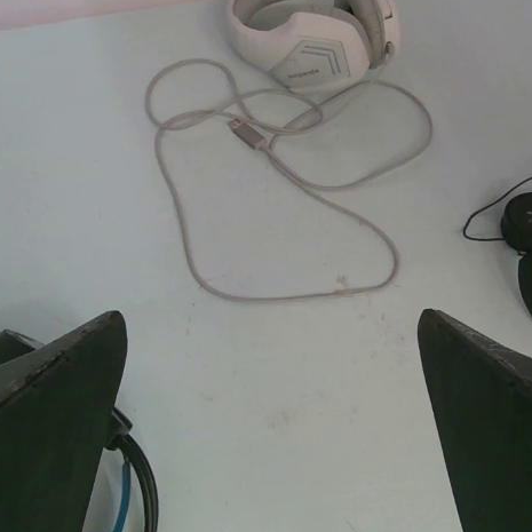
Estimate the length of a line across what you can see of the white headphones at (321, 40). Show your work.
Actual size ≈ 18.9 cm
Opposite edges: (233, 40), (399, 40)
Size in pixels = 399 − 233 = 166 px
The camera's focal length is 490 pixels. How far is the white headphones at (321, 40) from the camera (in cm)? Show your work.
Depth = focal length × actual size / size in pixels = 490 × 18.9 / 166 = 55.8 cm
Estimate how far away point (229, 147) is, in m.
0.544
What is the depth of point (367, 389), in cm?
44.2
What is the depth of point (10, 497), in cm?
8.3
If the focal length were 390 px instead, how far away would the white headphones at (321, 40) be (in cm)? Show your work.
Depth = focal length × actual size / size in pixels = 390 × 18.9 / 166 = 44.4 cm
